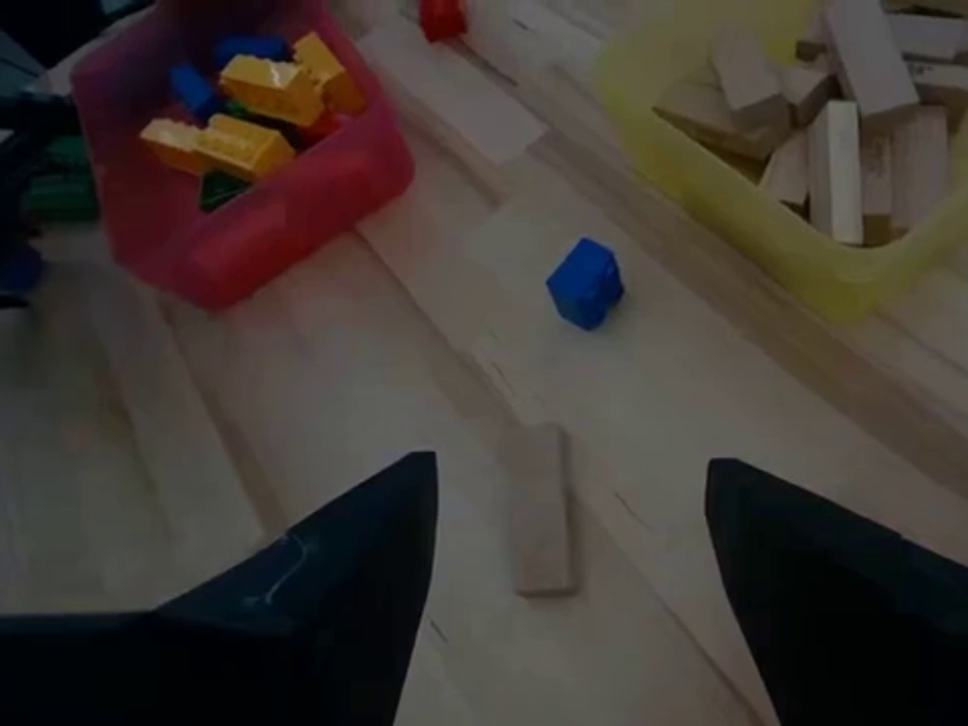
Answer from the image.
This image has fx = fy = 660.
If the gripper slid straight sideways into the tan wooden block near column 868, row 61, which side of the tan wooden block near column 868, row 61, as the camera sees it, would take the hit, right or left?
Answer: Left
If I poke the tan wooden block near column 868, row 61 on its left side, will it slide toward the centre of the photo?
Answer: No
Turn the image upside down: which of the small blue brick near column 585, row 289 or the tan wooden block near column 868, row 61 would now appear higher?
Answer: The small blue brick
